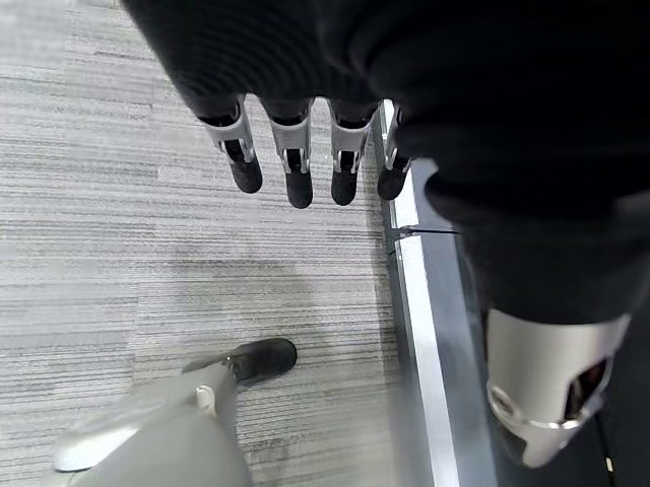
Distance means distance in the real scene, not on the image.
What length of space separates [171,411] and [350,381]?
1.318 feet

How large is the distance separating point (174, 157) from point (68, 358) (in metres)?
0.353

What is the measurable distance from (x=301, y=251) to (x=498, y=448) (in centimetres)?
41.2

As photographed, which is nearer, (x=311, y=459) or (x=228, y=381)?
(x=228, y=381)

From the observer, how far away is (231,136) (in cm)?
13.1

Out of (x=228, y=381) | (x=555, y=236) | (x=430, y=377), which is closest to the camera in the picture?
(x=555, y=236)

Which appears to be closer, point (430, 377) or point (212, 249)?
point (430, 377)

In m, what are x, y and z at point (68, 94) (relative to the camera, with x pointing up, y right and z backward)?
(0.281, -0.442, -0.533)

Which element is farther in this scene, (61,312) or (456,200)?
(61,312)

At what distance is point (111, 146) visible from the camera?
534mm

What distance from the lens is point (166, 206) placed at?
536 mm

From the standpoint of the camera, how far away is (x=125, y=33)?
22.71 inches

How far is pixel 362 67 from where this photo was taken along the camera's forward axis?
0.059m

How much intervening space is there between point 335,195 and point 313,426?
45.2 cm

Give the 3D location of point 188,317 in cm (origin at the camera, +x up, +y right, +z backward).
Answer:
(-8.9, -23.0, -51.1)

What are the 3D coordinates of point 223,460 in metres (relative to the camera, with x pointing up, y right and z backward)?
(-0.093, -0.050, -0.149)

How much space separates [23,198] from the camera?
1.605 feet

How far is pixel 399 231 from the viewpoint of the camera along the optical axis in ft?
1.622

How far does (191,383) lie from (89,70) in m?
0.599

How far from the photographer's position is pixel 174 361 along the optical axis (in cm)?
49.5

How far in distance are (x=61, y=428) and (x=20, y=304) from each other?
188 millimetres

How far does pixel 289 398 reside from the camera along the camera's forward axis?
525mm

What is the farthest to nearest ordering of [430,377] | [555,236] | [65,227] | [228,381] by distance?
1. [65,227]
2. [430,377]
3. [228,381]
4. [555,236]
